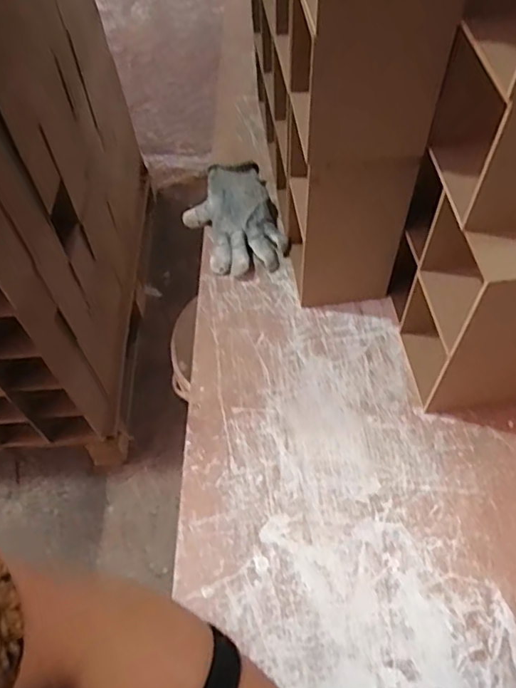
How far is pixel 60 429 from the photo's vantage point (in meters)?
1.205

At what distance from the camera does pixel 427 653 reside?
45.9 cm

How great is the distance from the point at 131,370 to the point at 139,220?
48.1 centimetres

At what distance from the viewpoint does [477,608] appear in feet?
1.568

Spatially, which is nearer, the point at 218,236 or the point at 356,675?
the point at 356,675

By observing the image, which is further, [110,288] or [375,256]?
[110,288]

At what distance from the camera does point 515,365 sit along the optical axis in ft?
1.726

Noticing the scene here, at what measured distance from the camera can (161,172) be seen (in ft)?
6.213

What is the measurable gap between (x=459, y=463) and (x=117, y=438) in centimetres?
89.2

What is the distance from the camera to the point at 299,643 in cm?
47.1

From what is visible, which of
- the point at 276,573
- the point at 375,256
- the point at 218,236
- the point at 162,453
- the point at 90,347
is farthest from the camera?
the point at 162,453

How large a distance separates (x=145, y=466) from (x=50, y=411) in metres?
0.287

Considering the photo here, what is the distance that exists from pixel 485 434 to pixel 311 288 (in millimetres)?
259

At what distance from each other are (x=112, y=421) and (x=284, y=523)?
31.60 inches

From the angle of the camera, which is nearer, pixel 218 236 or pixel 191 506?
pixel 191 506

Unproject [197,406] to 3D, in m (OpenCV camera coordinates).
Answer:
(-0.067, 0.070, 0.612)

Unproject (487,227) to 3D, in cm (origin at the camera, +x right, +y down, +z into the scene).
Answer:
(18.6, -9.4, 43.9)

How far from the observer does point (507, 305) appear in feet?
1.442

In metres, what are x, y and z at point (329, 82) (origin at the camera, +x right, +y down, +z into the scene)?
(0.057, -0.209, 0.440)

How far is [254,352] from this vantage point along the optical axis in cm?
65.0

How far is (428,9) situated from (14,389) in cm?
94.0

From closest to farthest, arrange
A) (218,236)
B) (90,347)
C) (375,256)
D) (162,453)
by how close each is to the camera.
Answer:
(375,256) → (218,236) → (90,347) → (162,453)

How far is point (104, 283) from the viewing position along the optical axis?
1360 mm
